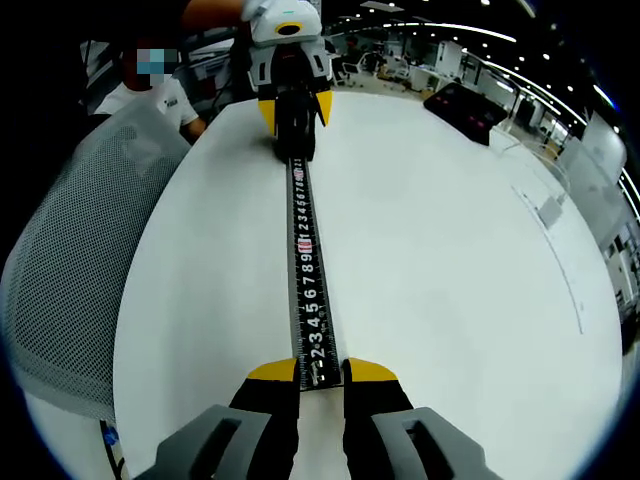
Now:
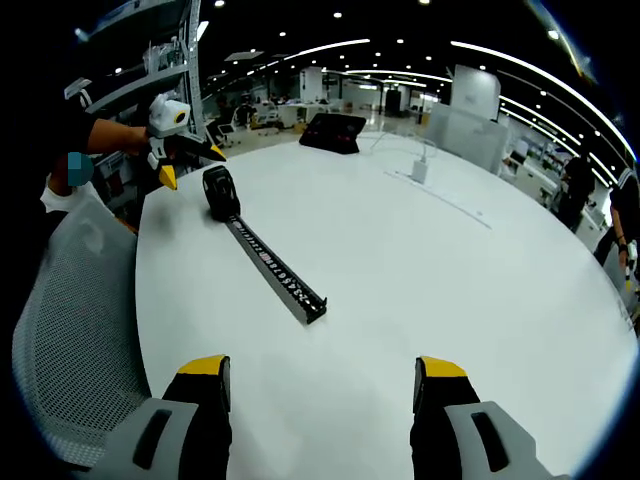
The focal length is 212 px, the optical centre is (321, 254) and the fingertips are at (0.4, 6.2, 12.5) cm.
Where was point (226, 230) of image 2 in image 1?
[284, 174]
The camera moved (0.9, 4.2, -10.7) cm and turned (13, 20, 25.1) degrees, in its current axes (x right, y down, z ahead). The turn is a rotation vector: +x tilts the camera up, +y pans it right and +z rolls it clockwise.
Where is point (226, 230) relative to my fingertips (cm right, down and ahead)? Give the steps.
In image 1: (284, 174)
Lens distortion: too large to triangulate
Depth ≈ 30.8 cm
Right of the camera ≈ -15.0 cm
Down from the camera ≈ -3.8 cm
From the fingertips = (right, down, depth) - fingertips = (-15.0, -3.8, 30.8) - (0.4, 6.2, 12.5) = (-15.4, -10.0, 18.3) cm
Between the fingers? no
